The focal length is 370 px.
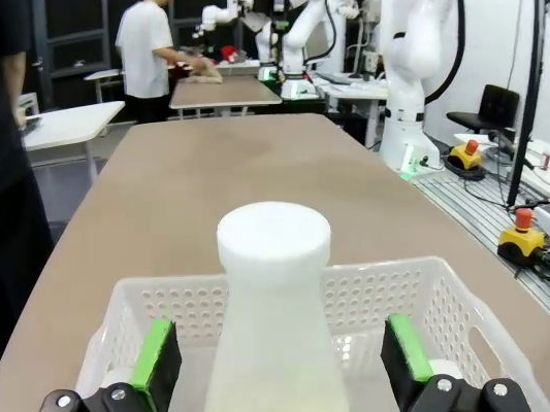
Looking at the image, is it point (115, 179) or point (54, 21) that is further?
point (54, 21)

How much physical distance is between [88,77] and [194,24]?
1466mm

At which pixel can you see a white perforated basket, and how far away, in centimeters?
[367, 277], 31.2 centimeters

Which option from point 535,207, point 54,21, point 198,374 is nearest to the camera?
point 198,374

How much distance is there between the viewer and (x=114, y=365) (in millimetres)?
223

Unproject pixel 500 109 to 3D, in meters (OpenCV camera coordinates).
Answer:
(1.989, -0.875, 2.811)

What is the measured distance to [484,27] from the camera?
9.498ft

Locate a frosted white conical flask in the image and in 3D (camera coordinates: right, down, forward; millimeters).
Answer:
[275, 308], at (0, 43, 154)

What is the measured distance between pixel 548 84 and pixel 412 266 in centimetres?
306.8

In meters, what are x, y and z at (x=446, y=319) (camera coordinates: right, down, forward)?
(0.148, 0.097, 0.289)

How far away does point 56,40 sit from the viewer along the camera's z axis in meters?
3.963

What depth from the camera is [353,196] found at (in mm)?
605

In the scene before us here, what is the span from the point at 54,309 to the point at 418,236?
467 mm

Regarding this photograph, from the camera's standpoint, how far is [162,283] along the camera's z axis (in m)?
0.285

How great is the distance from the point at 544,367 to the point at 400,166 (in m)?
0.827

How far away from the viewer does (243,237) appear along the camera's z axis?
15.3 centimetres

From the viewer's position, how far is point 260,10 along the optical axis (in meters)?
0.825

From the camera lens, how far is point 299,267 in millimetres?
146
